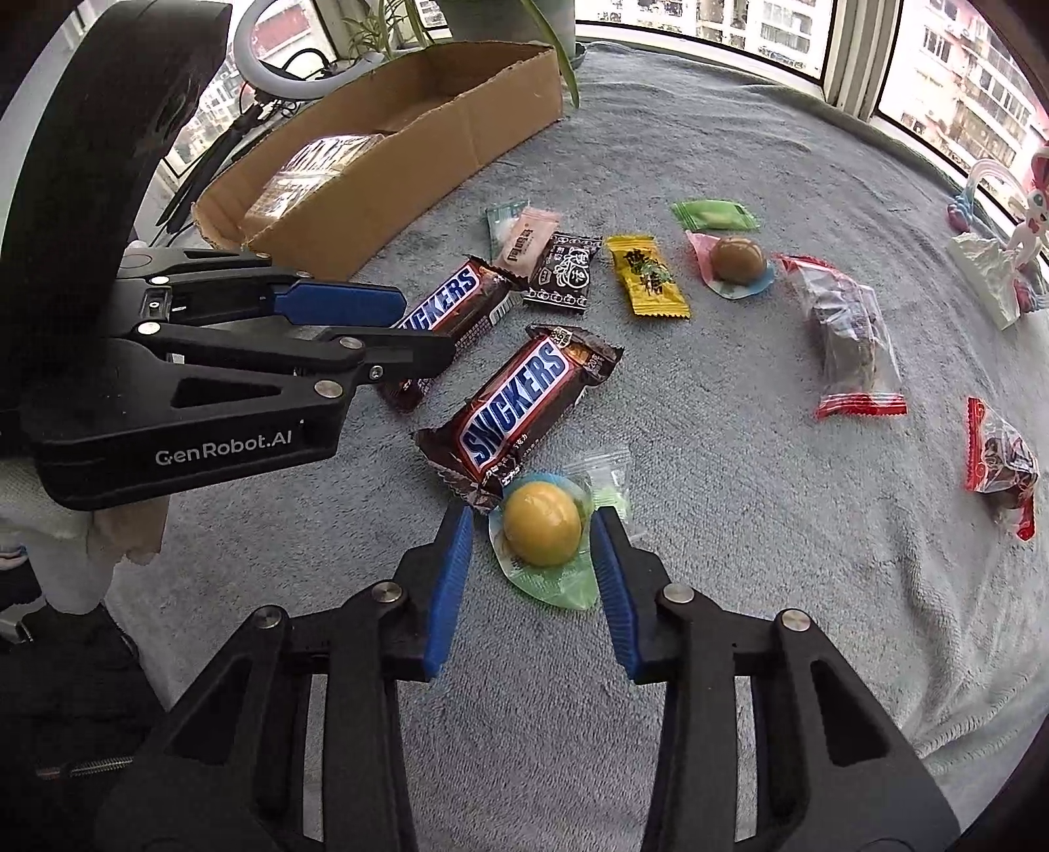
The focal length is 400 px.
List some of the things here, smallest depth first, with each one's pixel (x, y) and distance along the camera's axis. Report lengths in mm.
- round yellow candy: [542, 523], 126 mm
- red clear snack packet: [862, 374], 127 mm
- Snickers bar: [478, 452], 142 mm
- green candy packet: [593, 481], 145 mm
- clear plastic package: [605, 474], 145 mm
- round brown candy: [735, 260], 163 mm
- yellow candy packet: [651, 288], 168 mm
- cardboard box: [448, 111], 174 mm
- black candy packet: [562, 278], 176 mm
- pink candy packet: [703, 244], 176 mm
- pink candy packet: [522, 250], 186 mm
- green candy packet: [696, 215], 189 mm
- clear plastic package: [324, 158], 197 mm
- green candy packet: [501, 219], 201 mm

